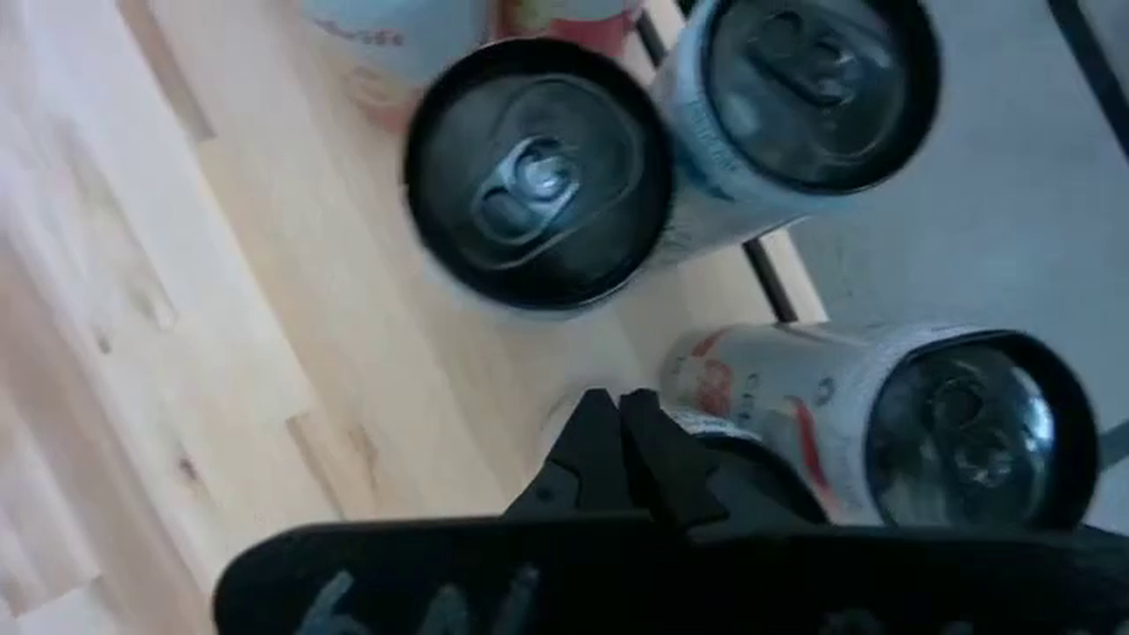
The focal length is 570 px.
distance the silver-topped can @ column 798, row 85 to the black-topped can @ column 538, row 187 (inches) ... 2.3
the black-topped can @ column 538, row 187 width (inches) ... 2.0
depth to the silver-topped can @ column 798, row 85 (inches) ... 4.7
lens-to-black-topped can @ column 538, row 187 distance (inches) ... 4.4
